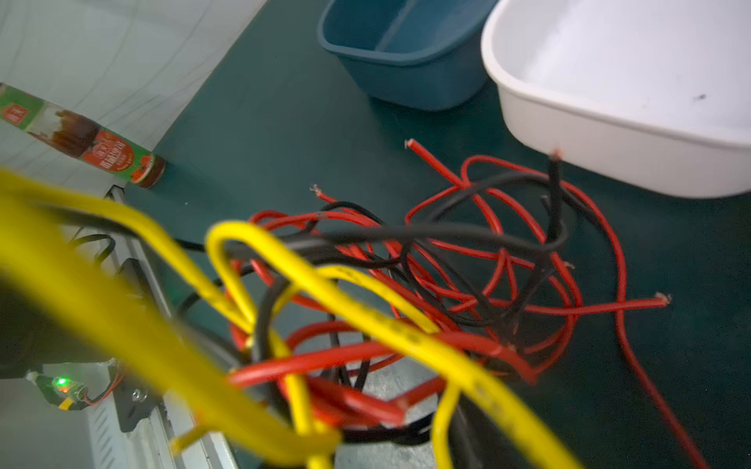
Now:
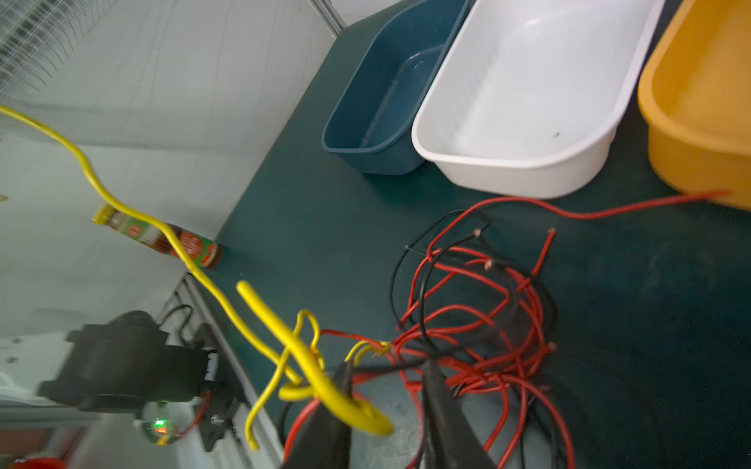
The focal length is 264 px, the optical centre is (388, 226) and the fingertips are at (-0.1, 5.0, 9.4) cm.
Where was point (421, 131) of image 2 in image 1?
[496, 37]
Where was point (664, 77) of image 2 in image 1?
out of view
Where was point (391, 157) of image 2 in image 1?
[422, 80]
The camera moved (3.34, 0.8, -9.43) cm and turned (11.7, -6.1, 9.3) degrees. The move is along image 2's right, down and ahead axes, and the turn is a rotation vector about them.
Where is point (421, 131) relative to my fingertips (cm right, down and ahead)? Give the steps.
Match in image 1: (496, 37)
Lens distortion: small
Corrected for the turn = (496, 37) rotated by (-11.7, 6.1, -9.3) degrees = (489, 88)
Disparity in x = 489 − 421 = 68 px
Pixels from centre = 489 − 388 = 101 px
Depth = (focal length × move right − pixels from centre × move ahead) ÷ disparity = (264 × 3.34 − 101 × (-9.43)) ÷ 68 = (881.76 − (-952.43)) ÷ 68 = 1834.19 ÷ 68 = 27.0 cm
Right of the camera ≈ 3.3 cm
Down from the camera ≈ -9.0 cm
Offset = (right, down, depth) − fingertips = (3.3, -9.0, 27.0) − (-0.1, 5.0, 9.4) = (3.4, -14.0, 17.6) cm
Would the fingertips close on that exact spot? no
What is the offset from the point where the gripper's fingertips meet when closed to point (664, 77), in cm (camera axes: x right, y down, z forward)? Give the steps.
Match in image 1: out of view, so can't triangulate
Estimated depth ≈ 16.5 cm
Right of the camera ≈ 17.3 cm
Down from the camera ≈ -8.8 cm
Offset = (right, down, depth) − fingertips = (17.3, -8.8, 16.5) − (-0.1, 5.0, 9.4) = (17.4, -13.8, 7.1) cm
Would the fingertips close on that exact spot? no
